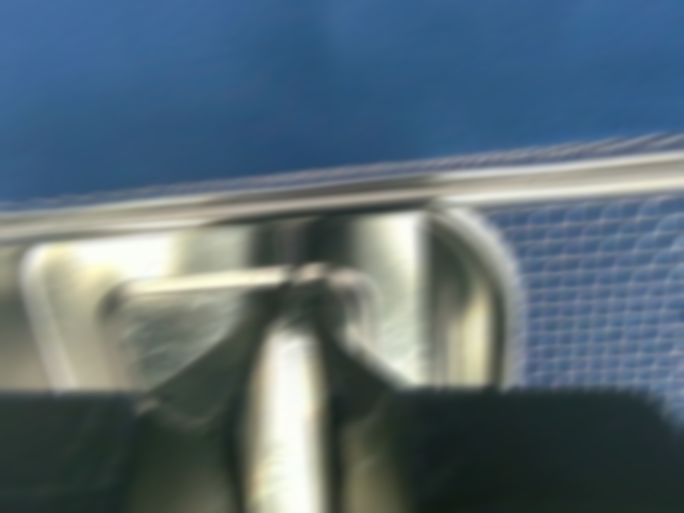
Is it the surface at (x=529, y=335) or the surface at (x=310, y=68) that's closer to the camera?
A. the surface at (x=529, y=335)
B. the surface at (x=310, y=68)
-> B.
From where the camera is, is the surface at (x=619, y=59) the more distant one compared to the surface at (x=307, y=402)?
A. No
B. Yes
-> A.
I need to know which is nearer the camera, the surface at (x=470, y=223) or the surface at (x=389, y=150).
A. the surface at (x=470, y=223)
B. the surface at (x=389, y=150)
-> A.
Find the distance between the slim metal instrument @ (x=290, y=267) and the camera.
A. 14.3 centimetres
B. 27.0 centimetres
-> A.
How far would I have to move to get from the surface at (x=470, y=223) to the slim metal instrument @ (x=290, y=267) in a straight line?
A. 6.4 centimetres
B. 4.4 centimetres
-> A.
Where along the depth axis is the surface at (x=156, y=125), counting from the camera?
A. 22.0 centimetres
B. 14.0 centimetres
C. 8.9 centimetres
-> B.
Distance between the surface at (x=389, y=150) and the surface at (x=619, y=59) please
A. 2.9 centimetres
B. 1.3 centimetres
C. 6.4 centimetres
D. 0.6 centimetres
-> C.
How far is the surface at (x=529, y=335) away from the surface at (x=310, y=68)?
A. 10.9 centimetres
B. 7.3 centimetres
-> A.
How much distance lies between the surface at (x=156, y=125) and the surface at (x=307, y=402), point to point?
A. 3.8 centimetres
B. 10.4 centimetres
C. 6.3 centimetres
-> B.
